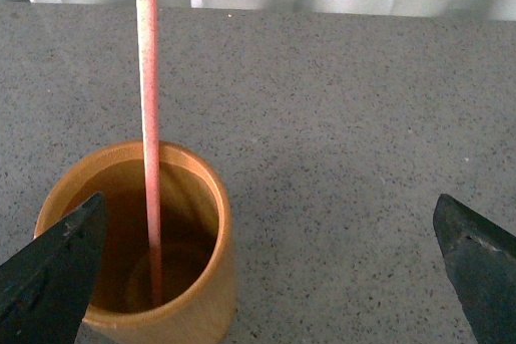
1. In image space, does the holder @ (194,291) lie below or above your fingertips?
Below.
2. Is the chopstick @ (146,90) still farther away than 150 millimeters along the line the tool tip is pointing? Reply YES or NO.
NO.
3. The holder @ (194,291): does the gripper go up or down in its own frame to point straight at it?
down
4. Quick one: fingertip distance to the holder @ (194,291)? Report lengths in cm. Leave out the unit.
6.6
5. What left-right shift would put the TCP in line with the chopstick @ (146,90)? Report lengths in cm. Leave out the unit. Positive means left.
4.3
